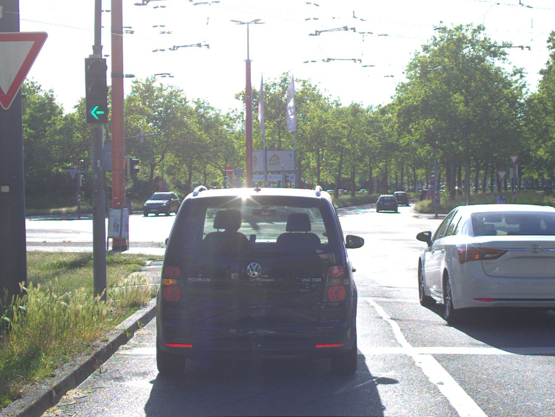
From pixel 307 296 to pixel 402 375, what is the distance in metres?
1.44

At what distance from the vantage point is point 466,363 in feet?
36.3

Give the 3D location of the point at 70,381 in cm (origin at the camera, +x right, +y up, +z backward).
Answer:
(-158, -131, -909)

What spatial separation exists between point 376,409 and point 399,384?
104cm

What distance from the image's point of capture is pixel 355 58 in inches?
1310

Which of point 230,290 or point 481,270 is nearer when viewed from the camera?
point 230,290

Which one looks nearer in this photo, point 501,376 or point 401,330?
point 501,376

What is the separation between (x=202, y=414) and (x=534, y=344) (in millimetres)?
4868

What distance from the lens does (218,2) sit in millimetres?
29443

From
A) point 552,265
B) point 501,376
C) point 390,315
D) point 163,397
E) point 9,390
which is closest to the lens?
point 9,390

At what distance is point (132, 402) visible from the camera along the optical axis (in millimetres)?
9047

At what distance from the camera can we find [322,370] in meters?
9.32

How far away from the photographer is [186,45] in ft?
98.5

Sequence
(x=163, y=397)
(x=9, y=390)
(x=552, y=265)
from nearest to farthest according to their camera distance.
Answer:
(x=9, y=390) < (x=163, y=397) < (x=552, y=265)

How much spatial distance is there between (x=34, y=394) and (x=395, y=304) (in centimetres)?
975

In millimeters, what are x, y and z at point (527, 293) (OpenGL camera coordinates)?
(2800, -940, -13264)

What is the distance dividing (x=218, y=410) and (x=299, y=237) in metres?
1.57

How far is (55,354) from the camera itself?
10.2 m

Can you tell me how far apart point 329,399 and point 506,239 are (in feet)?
16.7

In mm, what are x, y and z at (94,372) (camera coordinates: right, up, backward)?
(-1541, -1369, -10020)

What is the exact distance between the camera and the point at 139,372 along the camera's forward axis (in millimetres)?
10521

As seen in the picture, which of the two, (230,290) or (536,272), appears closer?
(230,290)

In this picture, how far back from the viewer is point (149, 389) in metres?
9.69
